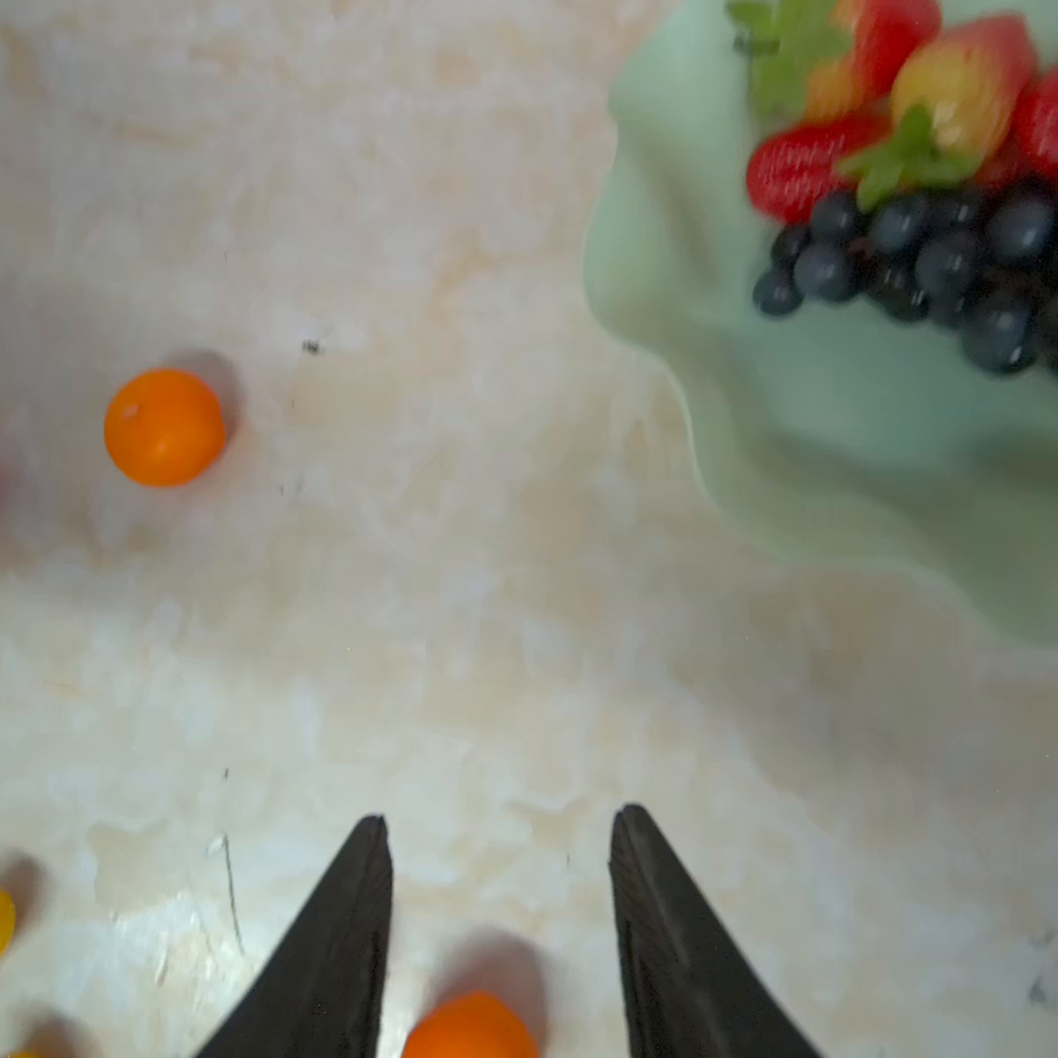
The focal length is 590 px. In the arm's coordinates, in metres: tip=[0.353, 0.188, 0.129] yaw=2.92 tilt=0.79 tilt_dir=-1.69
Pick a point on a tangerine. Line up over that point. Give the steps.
Tangerine: at (469, 1025)
Where the gripper would land: (529, 771)
Error right in the image ~ -0.017 m
Error up in the image ~ -0.060 m
Image right, in the arm's axes = (cos(yaw), sin(yaw)) = (cos(2.92), sin(2.92)) = (-0.976, 0.220)
Image up, in the arm's axes = (-sin(yaw), cos(yaw)) = (-0.220, -0.976)
Move = error right * image right + error up * image up = -0.017 * (-0.976, 0.220) + (-0.060) * (-0.220, -0.976) = (0.030, 0.055) m
New position = tip + move = (0.353, 0.188) + (0.030, 0.055) = (0.383, 0.243) m
Distance to move = sqrt(0.030**2 + 0.055**2) = 0.063 m
Lined up before the move (within 0.02 m)? 0.063 >= 0.02, so no
